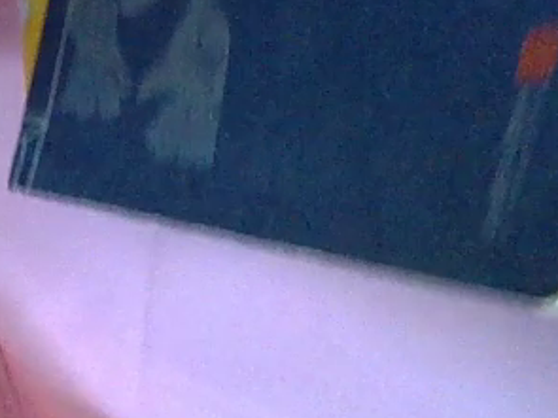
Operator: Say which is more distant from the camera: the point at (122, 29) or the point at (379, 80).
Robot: point at (122, 29)
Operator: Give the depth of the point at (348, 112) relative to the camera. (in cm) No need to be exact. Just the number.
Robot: 13
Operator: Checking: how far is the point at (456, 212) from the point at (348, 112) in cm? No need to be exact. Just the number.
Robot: 3
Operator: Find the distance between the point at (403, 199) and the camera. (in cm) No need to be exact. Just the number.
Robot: 13
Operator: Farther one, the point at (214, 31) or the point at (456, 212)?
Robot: point at (214, 31)
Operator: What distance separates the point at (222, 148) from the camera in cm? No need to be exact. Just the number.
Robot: 15
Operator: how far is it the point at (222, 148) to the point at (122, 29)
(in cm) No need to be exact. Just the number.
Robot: 4
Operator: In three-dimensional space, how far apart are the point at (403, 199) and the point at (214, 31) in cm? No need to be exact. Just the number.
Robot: 5
